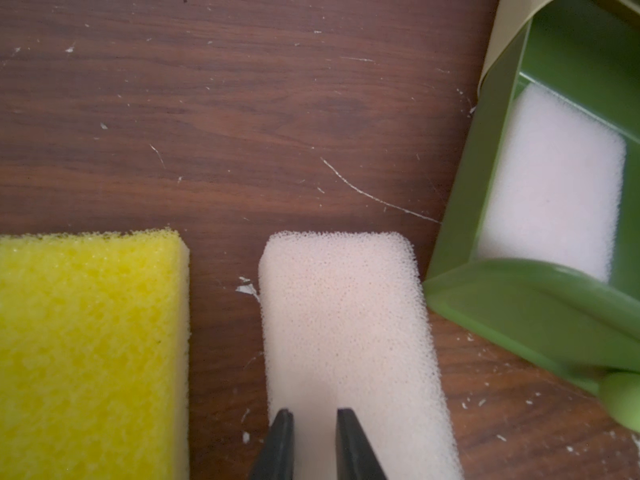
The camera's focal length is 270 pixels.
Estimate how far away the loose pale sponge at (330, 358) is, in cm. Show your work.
Actual size ≈ 7.5 cm
Endpoints: (265, 363), (435, 351)
Apparent size = sqrt((435 - 265)^2 + (363 - 351)^2) = 170 px
Depth = focal length * actual size / apparent size = 270 * 7.5 / 170 = 11.9 cm
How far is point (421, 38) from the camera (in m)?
0.21
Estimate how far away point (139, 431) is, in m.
0.10
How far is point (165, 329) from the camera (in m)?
0.10
